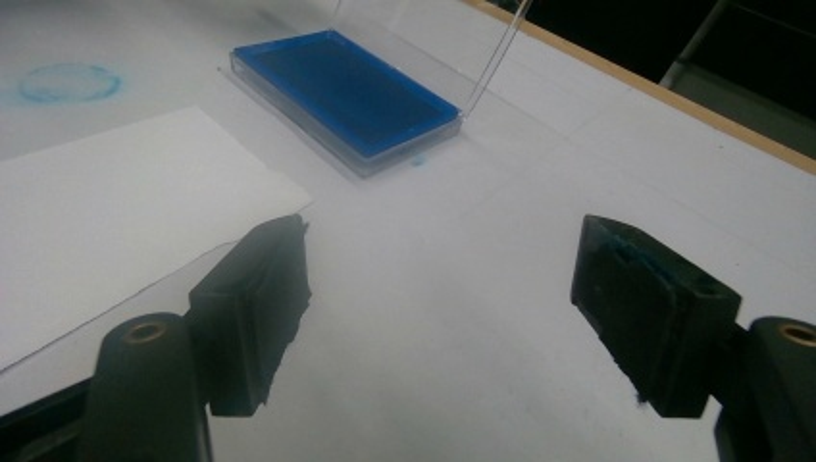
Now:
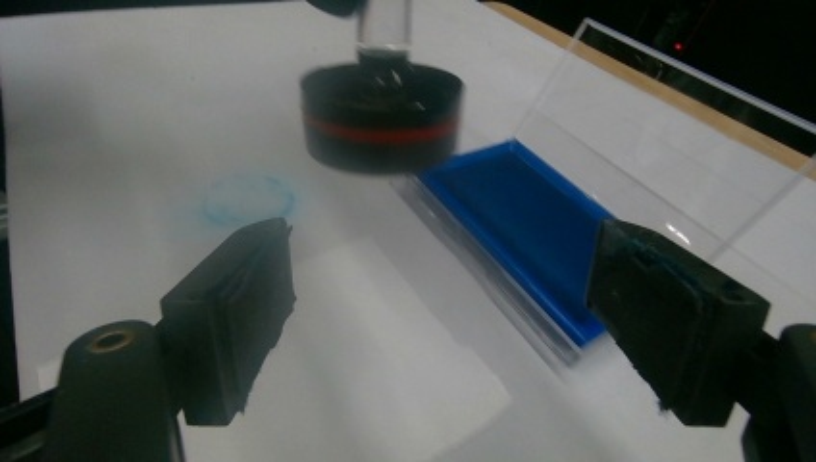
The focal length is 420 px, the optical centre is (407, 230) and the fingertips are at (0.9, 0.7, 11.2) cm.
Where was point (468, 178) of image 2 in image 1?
[288, 58]
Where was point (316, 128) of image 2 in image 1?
out of view
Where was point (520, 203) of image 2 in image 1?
[332, 73]
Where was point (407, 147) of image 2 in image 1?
out of view
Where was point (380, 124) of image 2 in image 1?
out of view
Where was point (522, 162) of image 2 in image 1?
[339, 46]
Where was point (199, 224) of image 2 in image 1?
[15, 102]
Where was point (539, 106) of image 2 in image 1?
[346, 5]
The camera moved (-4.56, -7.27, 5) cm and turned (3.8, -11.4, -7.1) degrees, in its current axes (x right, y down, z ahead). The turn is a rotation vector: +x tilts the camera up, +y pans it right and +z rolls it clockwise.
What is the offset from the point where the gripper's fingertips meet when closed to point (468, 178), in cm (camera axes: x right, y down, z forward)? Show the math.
Match in image 1: (288, 58)
Lens distortion: small
Without the rotation = (288, 58) rotated by (-3.8, 11.4, 7.1) degrees = (395, 87)
Parallax in y = 87 − 178 = -91 px
Pixels from centre = 87 − 230 = -143 px
Depth = (focal length × move down − pixels from centre × move ahead) ÷ parallax = (420 × (-7.27) − (-143) × 5) ÷ (-91) = (-3053.4 − (-715)) ÷ (-91) = -2338.4 ÷ (-91) = 25.7 cm
Right of the camera = (x − centre x) × depth ÷ focal length = (468 − 407) × 25.7 ÷ 420 = 3.7 cm
Down from the camera = (y − centre y) × depth ÷ focal length = (178 − 230) × 25.7 ÷ 420 = -3.2 cm
Offset = (right, down, depth) − fingertips = (3.7, -3.2, 25.7) − (0.9, 0.7, 11.2) = (2.8, -3.9, 14.5) cm
Would closing now pinch that exact spot? no
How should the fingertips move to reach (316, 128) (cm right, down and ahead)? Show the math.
Match in image 1: out of view, so can't triangulate
Estimated depth ≈ 12.8 cm
Right of the camera = (x − centre x) × depth ÷ focal length = (316 − 407) × 12.8 ÷ 420 = -2.8 cm
Down from the camera = (y − centre y) × depth ÷ focal length = (128 − 230) × 12.8 ÷ 420 = -3.1 cm
Offset = (right, down, depth) − fingertips = (-2.8, -3.1, 12.8) − (0.9, 0.7, 11.2) = (-3.7, -3.8, 1.6) cm
Would closing now pinch that exact spot? no
